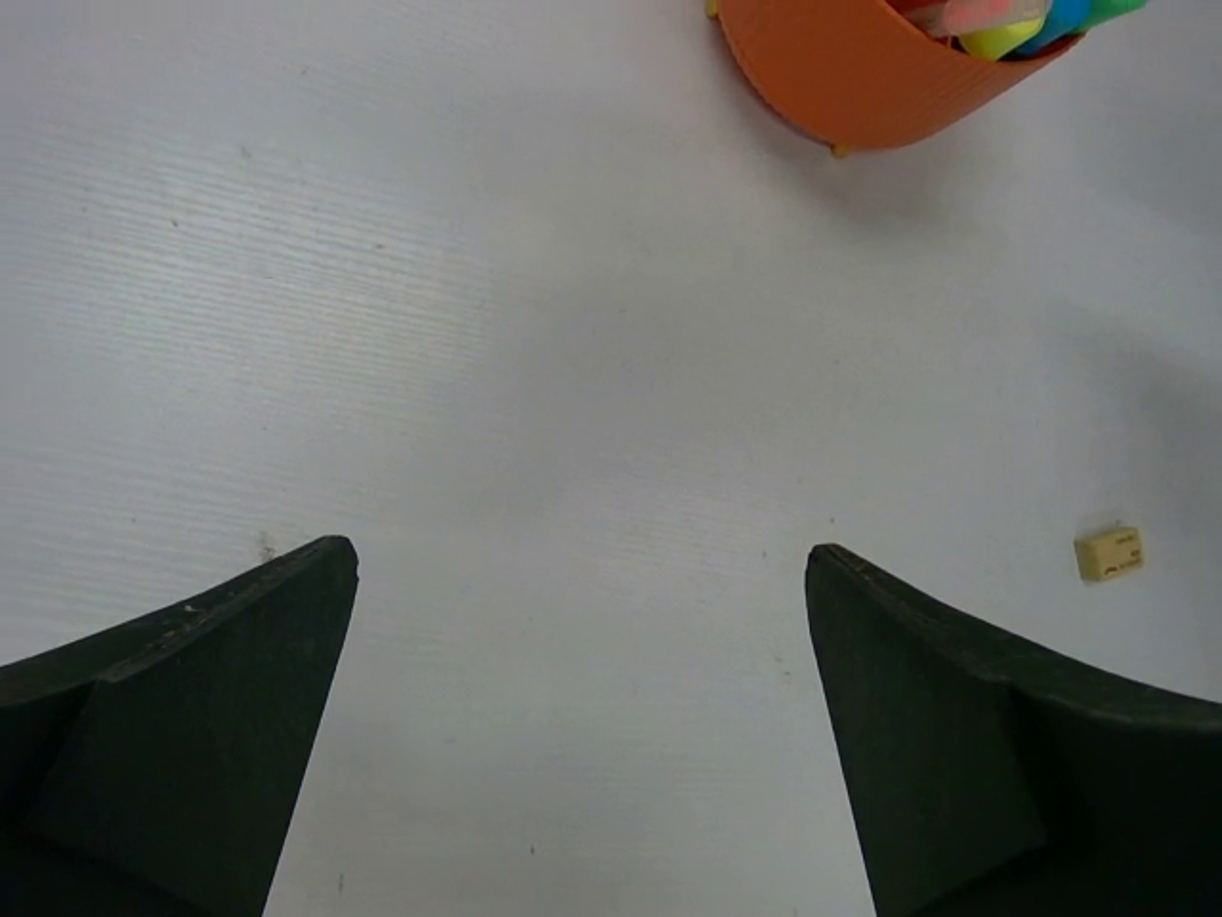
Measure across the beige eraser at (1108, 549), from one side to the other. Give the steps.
True size ≈ 2.6 cm
Opposite edges: (1103, 528), (1115, 578)
Size in the image = √((1115 - 1103)² + (578 - 528)²) = 51 px
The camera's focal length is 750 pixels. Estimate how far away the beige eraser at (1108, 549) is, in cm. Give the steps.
Depth = focal length · true size / size in the image = 750 · 2.6 / 51 = 38.2 cm
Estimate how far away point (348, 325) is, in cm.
28.6
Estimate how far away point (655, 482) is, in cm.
32.0
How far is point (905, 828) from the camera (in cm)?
10.1
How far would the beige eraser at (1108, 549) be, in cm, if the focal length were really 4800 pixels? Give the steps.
Depth = focal length · true size / size in the image = 4800 · 2.6 / 51 = 244.7 cm
